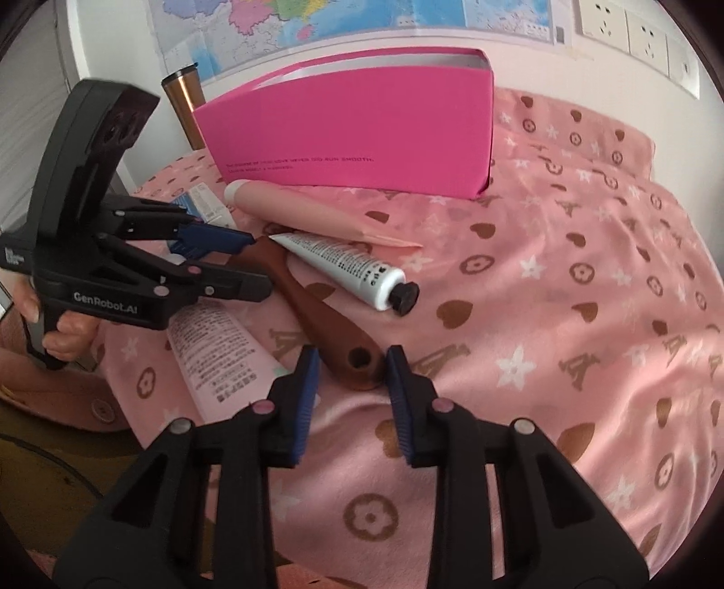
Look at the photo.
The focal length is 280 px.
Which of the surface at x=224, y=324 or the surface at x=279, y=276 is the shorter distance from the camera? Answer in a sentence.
Pretty sure it's the surface at x=224, y=324.
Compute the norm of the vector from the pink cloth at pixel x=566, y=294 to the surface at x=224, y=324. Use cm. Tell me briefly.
Looks like 19.1 cm.
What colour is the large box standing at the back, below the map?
Bright pink
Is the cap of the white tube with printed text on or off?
On
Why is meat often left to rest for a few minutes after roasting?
Resting helps the meat keep its juices when it is cut.
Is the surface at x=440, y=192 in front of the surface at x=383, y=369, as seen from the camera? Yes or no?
No
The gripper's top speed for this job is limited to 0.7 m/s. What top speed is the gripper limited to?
0.7 m/s
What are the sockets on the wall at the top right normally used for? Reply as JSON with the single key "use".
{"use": "plugging in electrical devices"}
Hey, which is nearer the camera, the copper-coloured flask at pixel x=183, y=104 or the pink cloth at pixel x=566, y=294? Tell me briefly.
The pink cloth.
